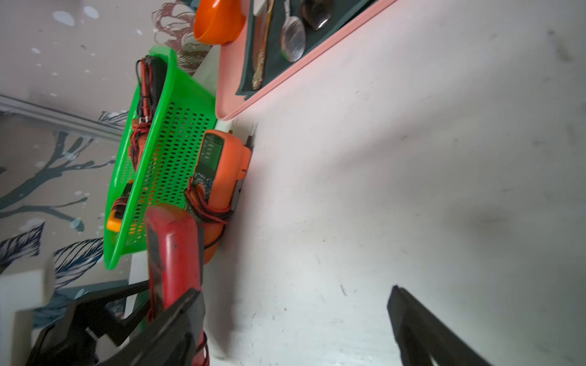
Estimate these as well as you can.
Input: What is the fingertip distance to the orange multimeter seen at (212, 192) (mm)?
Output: 198 mm
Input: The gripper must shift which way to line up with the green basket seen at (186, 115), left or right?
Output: left
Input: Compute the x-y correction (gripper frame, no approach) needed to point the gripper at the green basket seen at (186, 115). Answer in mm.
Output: left 181 mm and up 27 mm
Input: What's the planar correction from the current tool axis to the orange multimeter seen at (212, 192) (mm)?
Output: left 105 mm and down 41 mm
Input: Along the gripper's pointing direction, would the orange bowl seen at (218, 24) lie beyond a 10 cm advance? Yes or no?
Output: yes
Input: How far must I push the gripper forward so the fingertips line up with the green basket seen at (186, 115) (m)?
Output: 0.284 m
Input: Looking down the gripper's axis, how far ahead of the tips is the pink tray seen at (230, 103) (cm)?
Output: 30.7 cm
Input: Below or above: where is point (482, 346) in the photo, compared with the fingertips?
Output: below
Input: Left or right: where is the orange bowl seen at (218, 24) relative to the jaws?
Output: left
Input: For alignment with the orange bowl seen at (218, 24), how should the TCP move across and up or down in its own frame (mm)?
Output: left 125 mm and up 150 mm
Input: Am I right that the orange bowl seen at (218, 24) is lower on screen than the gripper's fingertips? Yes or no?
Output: no
